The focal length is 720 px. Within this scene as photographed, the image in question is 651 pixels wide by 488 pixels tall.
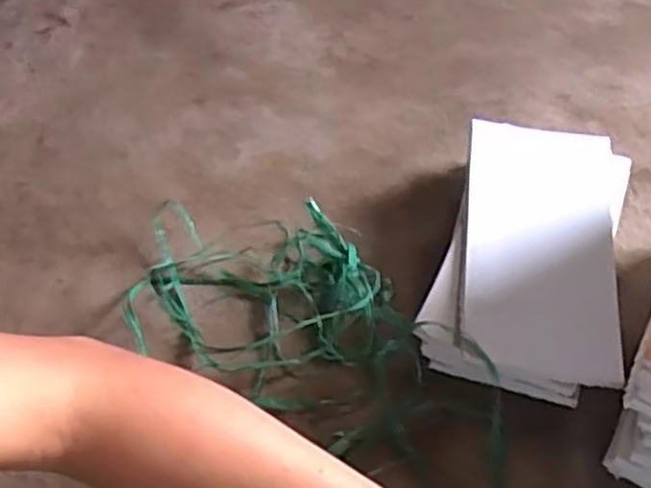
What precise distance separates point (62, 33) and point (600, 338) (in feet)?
2.615

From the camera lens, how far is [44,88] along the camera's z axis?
932 mm

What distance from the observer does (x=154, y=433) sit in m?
0.280

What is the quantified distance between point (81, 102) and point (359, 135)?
35.4 centimetres

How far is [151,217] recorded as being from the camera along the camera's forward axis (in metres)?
0.760

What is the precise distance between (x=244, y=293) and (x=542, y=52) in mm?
533

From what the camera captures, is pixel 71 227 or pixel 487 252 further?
pixel 71 227

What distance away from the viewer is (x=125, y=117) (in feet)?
2.874

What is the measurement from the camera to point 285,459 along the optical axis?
0.292 m

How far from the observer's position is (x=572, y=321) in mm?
610

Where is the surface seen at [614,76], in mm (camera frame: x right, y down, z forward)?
(374, -217, 931)

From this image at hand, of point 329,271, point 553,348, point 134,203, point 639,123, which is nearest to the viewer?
point 553,348

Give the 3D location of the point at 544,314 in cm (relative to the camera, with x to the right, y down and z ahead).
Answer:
(18.8, 6.1, 61.7)

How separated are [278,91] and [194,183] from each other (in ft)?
0.598

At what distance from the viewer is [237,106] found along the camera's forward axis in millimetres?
901

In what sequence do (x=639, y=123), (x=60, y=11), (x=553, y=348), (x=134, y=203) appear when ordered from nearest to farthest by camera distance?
1. (x=553, y=348)
2. (x=134, y=203)
3. (x=639, y=123)
4. (x=60, y=11)

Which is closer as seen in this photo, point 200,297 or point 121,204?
point 200,297

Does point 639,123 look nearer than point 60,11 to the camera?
Yes

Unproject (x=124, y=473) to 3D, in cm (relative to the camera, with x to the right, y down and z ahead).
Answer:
(-8.1, 9.2, 28.9)

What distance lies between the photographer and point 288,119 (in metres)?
0.886

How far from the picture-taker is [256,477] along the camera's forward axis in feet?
0.936

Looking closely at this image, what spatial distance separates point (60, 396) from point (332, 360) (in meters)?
0.415

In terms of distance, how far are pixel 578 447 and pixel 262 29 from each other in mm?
670
